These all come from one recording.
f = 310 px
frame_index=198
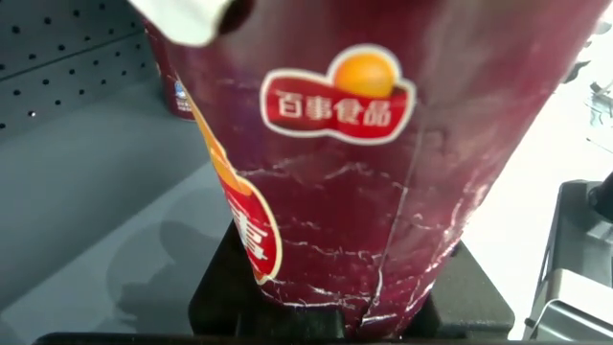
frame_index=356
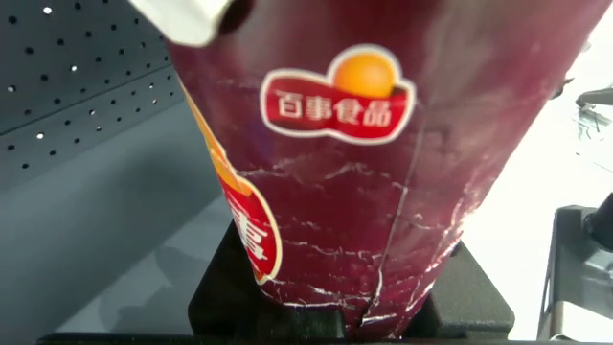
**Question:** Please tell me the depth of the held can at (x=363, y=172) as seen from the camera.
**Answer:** 4.4 cm

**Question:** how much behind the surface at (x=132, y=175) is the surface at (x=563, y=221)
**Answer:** 10.5 cm

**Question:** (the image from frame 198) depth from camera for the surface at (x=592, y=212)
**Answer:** 38.3 cm

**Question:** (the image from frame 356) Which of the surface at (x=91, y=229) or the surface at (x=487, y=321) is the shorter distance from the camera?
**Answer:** The surface at (x=487, y=321)

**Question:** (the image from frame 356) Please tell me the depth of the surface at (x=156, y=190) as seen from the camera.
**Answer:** 30.6 cm

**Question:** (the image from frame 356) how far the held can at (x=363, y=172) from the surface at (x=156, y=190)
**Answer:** 30.4 cm

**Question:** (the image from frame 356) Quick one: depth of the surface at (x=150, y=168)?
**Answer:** 32.2 cm

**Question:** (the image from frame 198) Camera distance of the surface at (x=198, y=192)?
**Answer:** 28.4 cm

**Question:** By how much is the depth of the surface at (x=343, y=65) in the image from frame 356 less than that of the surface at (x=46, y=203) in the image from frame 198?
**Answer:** 21.0 cm

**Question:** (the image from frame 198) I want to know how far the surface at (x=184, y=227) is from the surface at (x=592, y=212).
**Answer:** 47.0 cm

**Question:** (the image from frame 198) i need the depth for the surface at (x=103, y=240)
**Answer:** 23.8 cm

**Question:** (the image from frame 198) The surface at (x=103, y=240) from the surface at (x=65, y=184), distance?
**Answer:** 6.5 cm

